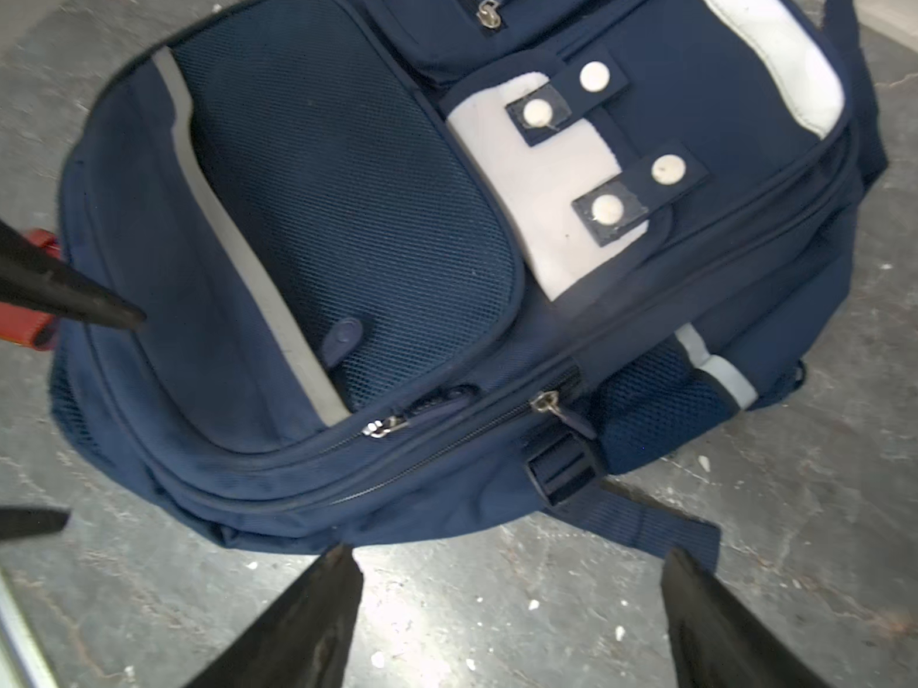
1. how much left or right till im lined up with the bag at (472, 231)
0.015 m to the left
2. In the approach direction, what's the distance between the fingertips and the bag at (472, 231)?
0.115 m
3. Point the gripper at the bag at (472, 231): going by the camera picture, up or down?
up
